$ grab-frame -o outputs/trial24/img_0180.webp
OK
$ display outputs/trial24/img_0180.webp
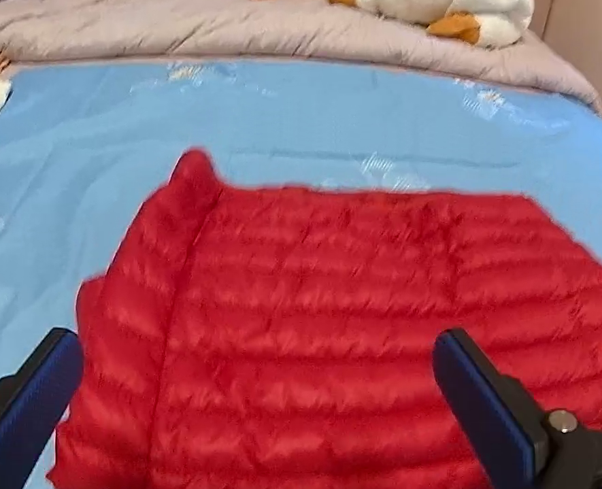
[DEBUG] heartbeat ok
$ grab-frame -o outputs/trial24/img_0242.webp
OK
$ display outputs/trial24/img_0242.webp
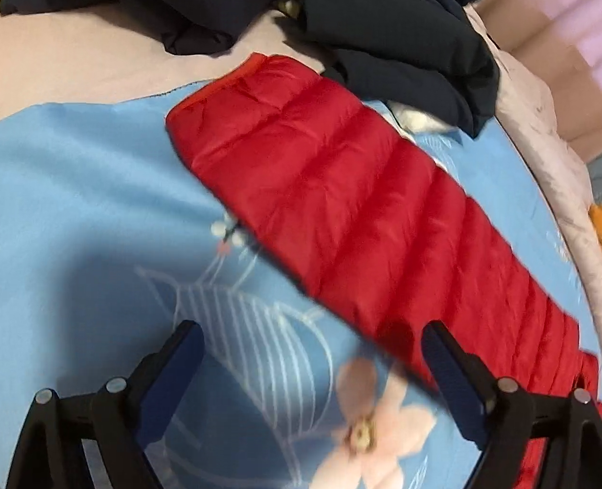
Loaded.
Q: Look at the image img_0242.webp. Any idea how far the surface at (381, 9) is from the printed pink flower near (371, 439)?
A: About 323 mm, straight-line.
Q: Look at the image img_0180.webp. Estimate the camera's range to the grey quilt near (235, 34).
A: Around 732 mm.
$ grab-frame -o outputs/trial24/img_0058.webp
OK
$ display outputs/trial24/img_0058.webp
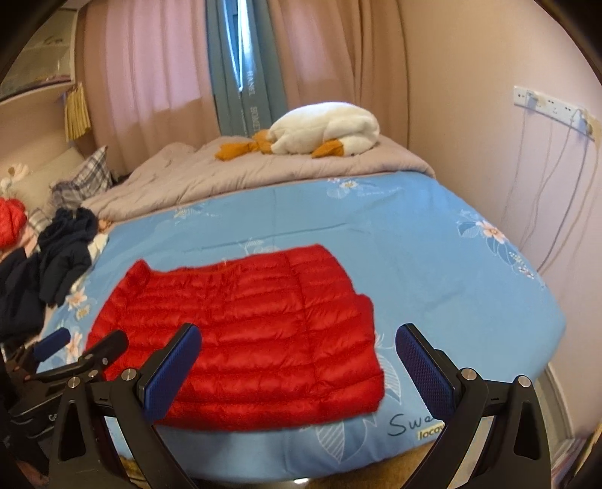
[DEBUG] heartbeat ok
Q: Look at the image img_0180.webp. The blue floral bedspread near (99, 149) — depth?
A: It's 491 mm away.
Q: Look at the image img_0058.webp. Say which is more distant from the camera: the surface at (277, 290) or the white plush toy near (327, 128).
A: The white plush toy near (327, 128), it's more distant.
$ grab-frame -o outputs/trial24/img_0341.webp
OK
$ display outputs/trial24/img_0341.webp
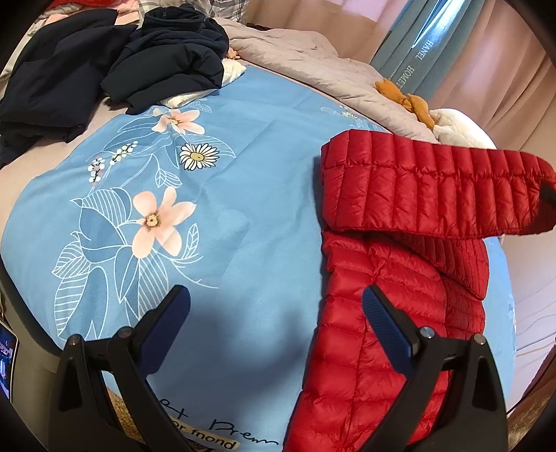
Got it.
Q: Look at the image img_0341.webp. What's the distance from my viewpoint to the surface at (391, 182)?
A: The surface at (391, 182) sits about 225 mm away.
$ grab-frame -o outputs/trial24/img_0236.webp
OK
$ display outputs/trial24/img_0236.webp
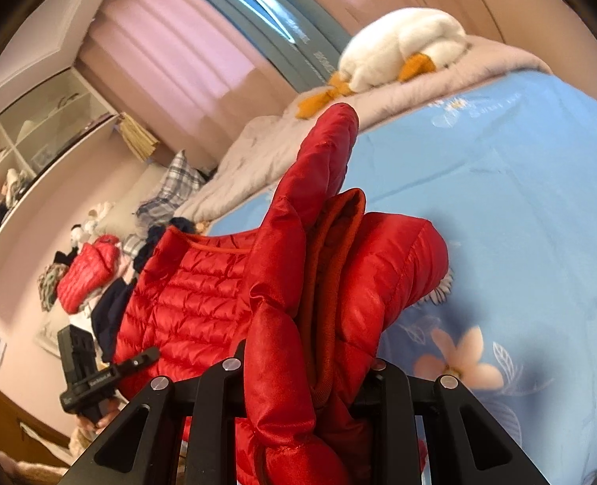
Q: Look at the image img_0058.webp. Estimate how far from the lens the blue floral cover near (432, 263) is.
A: The blue floral cover near (432, 263) sits about 415 mm away.
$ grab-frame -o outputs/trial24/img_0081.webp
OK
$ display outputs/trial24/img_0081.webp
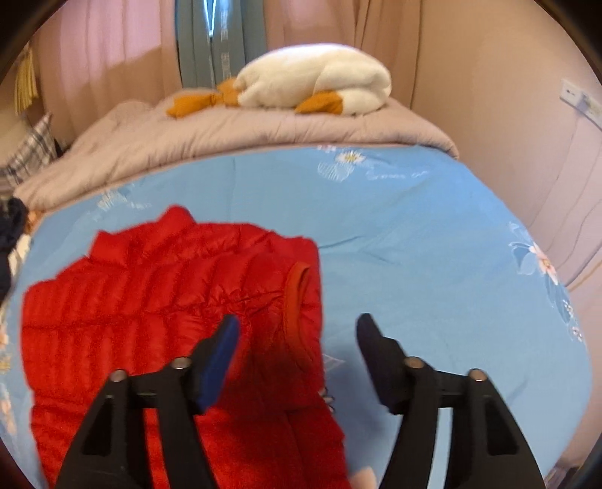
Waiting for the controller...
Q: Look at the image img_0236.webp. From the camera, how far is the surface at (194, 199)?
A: 1131 mm.
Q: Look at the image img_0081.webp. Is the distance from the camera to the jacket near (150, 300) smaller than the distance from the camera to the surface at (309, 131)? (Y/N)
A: Y
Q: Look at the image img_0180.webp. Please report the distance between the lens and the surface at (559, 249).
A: I'd estimate 320 mm.
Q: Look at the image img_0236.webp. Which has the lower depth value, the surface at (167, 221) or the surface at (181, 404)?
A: It looks like the surface at (181, 404) is nearer.
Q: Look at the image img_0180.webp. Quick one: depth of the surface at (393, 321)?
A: Its depth is about 248 mm.
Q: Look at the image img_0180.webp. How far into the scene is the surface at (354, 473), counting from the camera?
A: 195 mm, roughly.
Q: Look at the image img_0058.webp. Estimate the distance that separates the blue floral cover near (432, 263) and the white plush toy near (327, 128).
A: Looks like 666 mm.
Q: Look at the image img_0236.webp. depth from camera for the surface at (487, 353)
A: 151 mm from the camera.
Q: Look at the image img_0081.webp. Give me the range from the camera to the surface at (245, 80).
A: About 542 mm.
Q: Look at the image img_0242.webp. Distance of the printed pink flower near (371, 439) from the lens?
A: That's 119 mm.
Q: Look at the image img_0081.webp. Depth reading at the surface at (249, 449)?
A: About 129 mm from the camera.
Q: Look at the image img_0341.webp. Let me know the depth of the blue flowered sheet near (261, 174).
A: 284 mm or so.
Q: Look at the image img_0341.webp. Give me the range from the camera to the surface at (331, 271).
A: The camera is 217 mm from the surface at (331, 271).
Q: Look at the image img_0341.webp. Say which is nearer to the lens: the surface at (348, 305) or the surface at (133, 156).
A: The surface at (348, 305), it seems.
